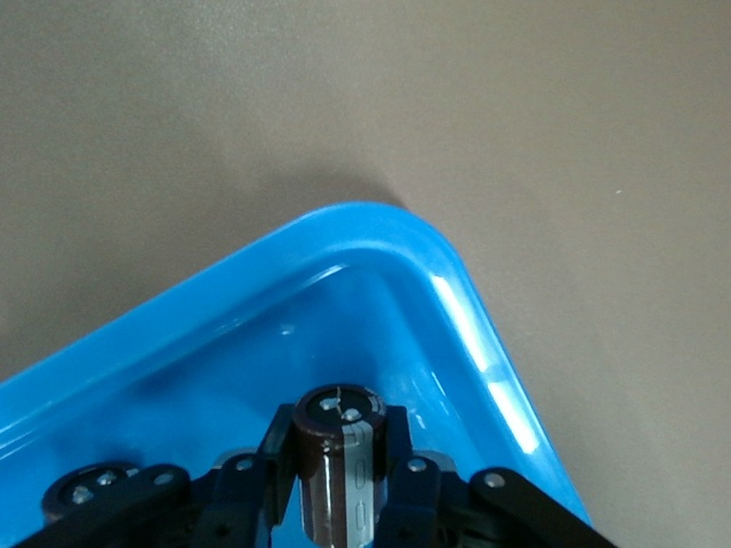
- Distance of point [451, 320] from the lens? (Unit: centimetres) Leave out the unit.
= 13.5
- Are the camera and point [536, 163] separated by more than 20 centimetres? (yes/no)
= no
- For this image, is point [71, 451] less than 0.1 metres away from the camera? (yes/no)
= no
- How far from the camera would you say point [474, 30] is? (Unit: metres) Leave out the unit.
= 0.150
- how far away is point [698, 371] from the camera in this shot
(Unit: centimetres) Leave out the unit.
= 18.4
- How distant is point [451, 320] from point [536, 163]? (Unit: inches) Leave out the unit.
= 2.8
